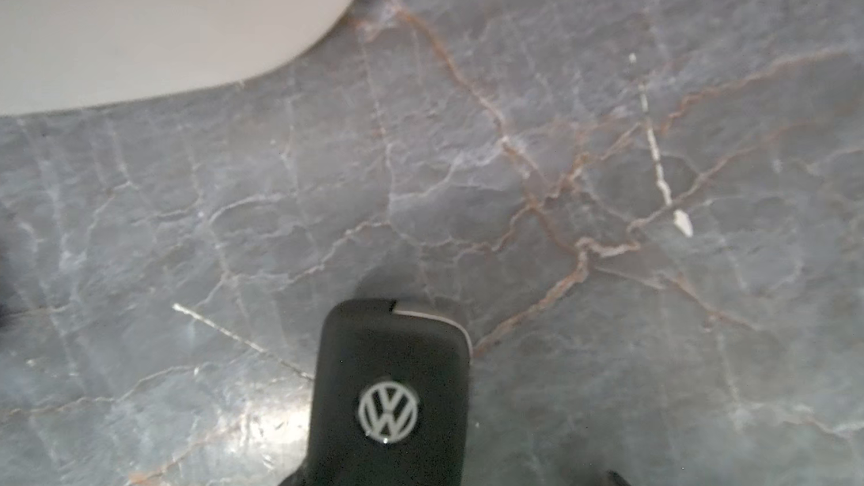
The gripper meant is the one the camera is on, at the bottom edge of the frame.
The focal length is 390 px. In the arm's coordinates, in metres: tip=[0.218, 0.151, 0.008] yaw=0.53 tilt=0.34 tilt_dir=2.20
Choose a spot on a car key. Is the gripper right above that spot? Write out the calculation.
Car key: at (390, 400)
Going straight down, the gripper lands at: (455, 479)
Gap right in the image ≈ -0.013 m
Gap up in the image ≈ 0.026 m
Image right, in the arm's axes = (cos(yaw), sin(yaw)) = (cos(0.53), sin(0.53)) = (0.863, 0.506)
Image up, in the arm's axes = (-sin(yaw), cos(yaw)) = (-0.506, 0.863)
Move = gap right × image right + gap up × image up = -0.013 × (0.863, 0.506) + 0.026 × (-0.506, 0.863) = (-0.024, 0.016) m
New position = tip + move = (0.218, 0.151) + (-0.024, 0.016) = (0.194, 0.167) m
Distance to move = √((-0.024)² + 0.016²) = 0.029 m
Lined up (within 0.02 m)? 0.029 ≥ 0.02, so no
